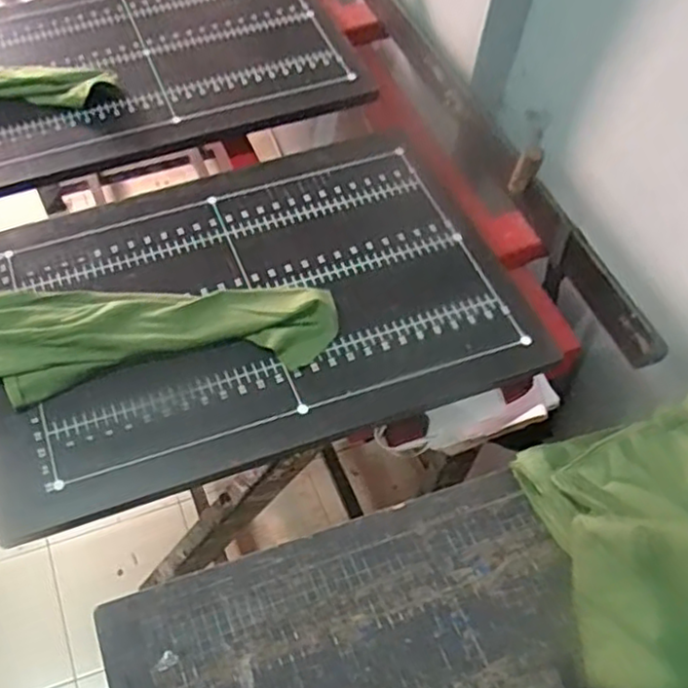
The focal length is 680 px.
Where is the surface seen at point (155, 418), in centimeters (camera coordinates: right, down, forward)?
(-19.4, 8.0, 66.9)

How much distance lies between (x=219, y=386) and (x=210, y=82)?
477mm

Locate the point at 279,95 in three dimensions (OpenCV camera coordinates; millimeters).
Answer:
(-95, -319, 964)

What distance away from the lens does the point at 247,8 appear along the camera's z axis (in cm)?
112.5

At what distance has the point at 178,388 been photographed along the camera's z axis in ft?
2.262

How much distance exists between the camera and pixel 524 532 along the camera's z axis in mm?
623

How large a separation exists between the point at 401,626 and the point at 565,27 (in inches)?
30.49

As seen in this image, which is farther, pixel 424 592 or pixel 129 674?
pixel 424 592

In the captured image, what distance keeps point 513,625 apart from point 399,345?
305mm

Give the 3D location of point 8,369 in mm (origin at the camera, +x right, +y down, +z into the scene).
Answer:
(-344, 30, 664)

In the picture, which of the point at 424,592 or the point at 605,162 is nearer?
the point at 424,592

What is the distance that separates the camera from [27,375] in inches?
26.09

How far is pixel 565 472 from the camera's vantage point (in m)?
0.610

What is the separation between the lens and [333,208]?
0.856 m

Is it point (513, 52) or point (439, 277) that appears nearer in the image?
point (439, 277)

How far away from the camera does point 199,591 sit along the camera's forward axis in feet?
1.857

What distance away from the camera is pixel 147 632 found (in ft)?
1.766

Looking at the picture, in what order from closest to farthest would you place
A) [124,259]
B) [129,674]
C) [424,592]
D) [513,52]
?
1. [129,674]
2. [424,592]
3. [124,259]
4. [513,52]

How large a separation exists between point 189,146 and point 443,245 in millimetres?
355

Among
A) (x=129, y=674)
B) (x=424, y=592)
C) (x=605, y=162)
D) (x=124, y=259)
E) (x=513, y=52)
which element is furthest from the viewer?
(x=513, y=52)

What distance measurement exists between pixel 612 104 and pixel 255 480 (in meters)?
0.613

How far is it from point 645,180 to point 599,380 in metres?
0.278

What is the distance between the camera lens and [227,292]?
75.4 cm
